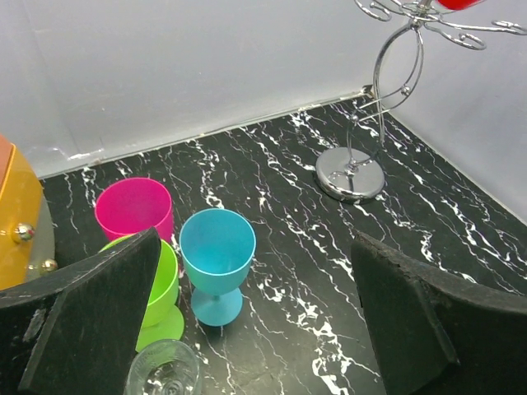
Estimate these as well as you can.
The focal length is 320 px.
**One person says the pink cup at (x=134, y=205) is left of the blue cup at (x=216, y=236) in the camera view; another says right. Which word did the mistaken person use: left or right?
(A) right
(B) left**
A

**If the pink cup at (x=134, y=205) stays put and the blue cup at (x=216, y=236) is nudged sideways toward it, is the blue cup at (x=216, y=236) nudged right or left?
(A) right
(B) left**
B

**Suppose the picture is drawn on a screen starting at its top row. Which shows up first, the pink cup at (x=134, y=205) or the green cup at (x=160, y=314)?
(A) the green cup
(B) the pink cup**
B

